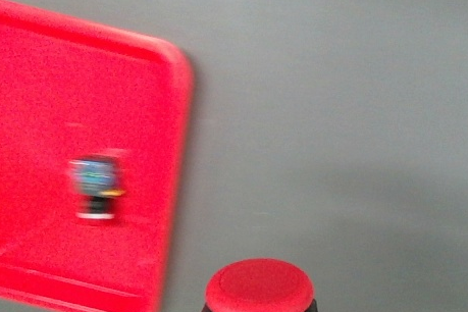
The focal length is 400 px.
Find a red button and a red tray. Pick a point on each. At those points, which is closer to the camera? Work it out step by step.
Red button: at (255, 292), depth ≈ 14.2 cm
Red tray: at (55, 88), depth ≈ 41.4 cm
Comparison: 14.2 < 41.4
Closer to the camera: red button
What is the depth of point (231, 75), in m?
0.40
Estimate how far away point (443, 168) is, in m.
0.42
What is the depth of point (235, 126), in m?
0.42
